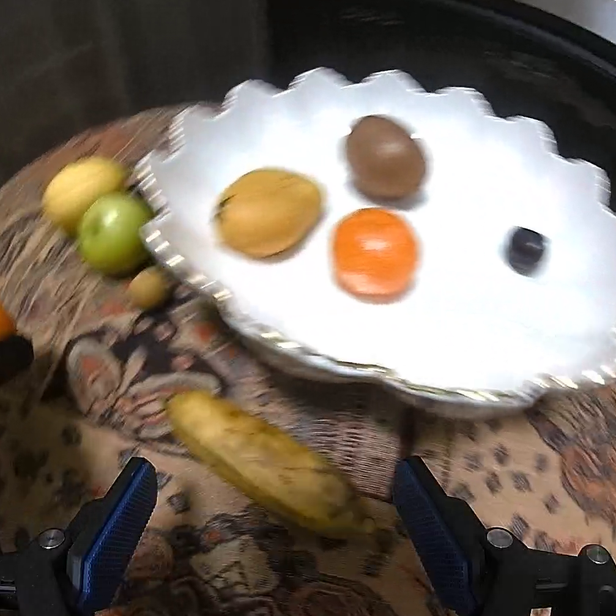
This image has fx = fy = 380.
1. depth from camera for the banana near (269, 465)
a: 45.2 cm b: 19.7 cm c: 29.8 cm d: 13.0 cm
d
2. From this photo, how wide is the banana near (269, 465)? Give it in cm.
2.8 cm
